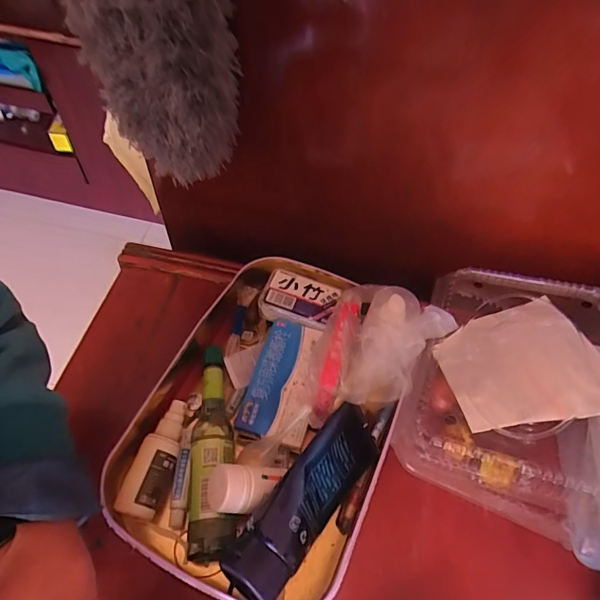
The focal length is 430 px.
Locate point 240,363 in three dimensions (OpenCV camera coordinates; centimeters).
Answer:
(-6.2, 6.7, 44.9)

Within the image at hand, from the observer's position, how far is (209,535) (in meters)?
0.34

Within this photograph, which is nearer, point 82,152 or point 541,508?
point 541,508

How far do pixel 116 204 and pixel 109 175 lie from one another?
98mm

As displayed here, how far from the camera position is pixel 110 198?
1.47 m

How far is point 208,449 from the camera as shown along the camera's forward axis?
37.4 centimetres

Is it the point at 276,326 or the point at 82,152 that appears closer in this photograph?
the point at 276,326

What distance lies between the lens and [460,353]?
1.486 ft

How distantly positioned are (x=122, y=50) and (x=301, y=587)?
0.44 m

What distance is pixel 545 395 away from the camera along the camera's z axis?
0.40 m

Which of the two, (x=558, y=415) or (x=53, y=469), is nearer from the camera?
(x=53, y=469)

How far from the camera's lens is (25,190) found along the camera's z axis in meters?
1.36

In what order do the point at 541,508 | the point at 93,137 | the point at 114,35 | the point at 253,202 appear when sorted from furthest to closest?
the point at 93,137 → the point at 253,202 → the point at 541,508 → the point at 114,35

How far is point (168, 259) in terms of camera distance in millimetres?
531

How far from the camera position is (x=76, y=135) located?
4.490 ft

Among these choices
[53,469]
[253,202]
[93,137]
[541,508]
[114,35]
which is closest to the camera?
[53,469]

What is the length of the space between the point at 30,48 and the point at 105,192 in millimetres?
467

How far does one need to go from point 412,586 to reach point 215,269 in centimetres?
38.7

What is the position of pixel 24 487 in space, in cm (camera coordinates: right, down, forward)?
(-16.2, 11.0, 25.3)

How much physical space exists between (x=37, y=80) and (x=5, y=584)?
4.271 feet

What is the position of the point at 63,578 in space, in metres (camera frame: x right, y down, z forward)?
(-0.138, 0.163, 0.252)

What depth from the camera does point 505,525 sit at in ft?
1.34

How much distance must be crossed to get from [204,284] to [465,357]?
309mm
